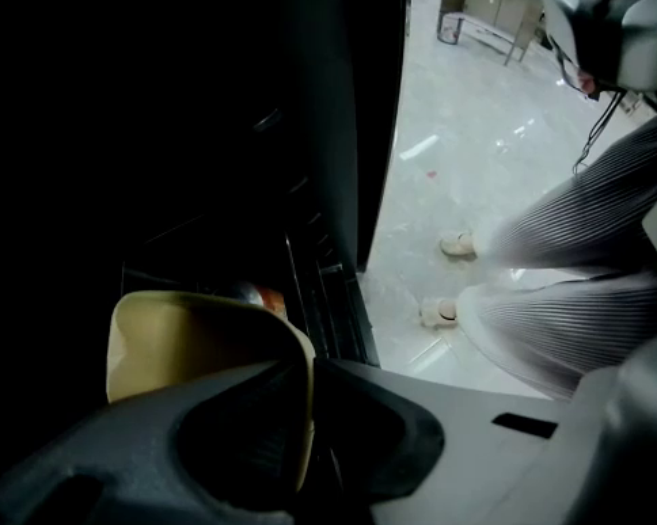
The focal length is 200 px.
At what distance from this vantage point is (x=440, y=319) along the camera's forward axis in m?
0.64

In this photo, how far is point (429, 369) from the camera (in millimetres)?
642

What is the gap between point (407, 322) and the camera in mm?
694

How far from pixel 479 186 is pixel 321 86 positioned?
3.262ft

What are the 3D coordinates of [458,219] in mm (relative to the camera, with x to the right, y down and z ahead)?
(528, -173, 762)

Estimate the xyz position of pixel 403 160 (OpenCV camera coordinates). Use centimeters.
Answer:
(34.8, -45.9, 85.6)

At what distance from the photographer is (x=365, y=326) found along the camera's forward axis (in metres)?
0.66

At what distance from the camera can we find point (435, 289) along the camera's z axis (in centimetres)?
71.0

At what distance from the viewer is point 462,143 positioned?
849 mm

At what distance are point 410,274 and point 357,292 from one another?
0.22m

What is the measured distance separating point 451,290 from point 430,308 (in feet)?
0.40

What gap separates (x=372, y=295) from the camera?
2.406ft

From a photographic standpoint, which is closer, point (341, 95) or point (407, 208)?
point (341, 95)

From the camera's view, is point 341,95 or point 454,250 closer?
point 341,95

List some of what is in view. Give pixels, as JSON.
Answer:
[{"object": "container", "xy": [190, 341]}]

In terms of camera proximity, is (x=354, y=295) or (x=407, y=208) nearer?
(x=354, y=295)

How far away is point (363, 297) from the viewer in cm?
73.5

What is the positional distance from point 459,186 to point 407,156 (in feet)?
0.87
